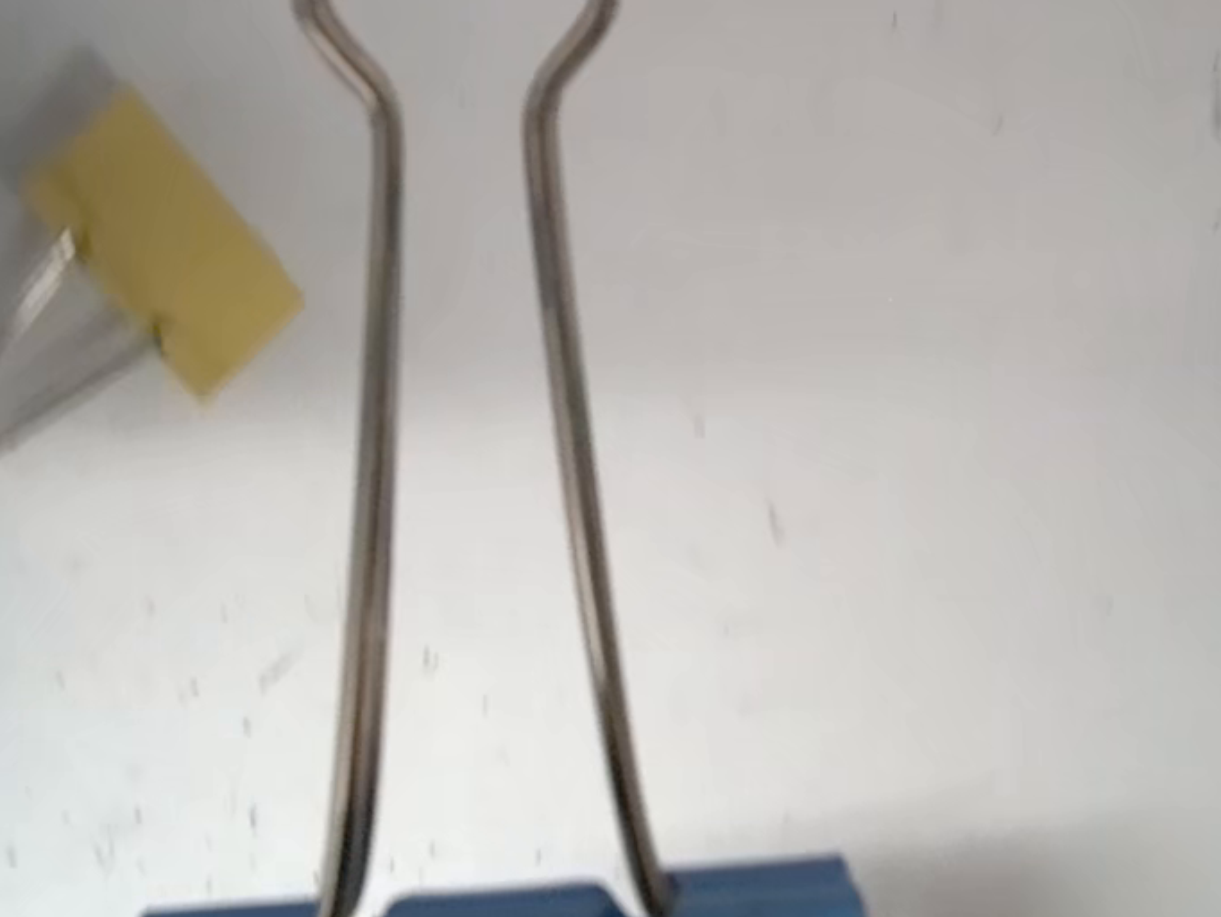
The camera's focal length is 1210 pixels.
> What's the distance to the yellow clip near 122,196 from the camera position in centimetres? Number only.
22.6
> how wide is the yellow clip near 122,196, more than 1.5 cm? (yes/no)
yes
